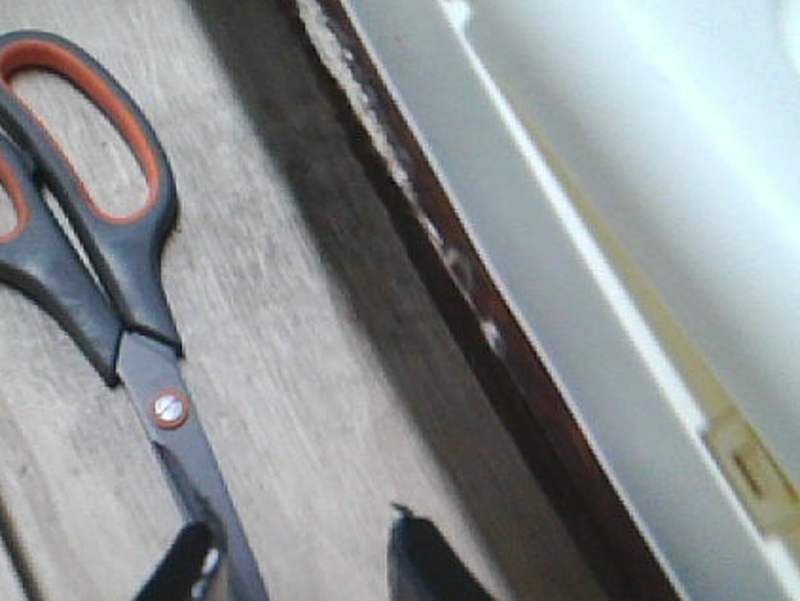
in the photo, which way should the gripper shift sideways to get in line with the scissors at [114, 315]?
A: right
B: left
B
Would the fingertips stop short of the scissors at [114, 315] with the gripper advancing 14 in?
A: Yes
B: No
B
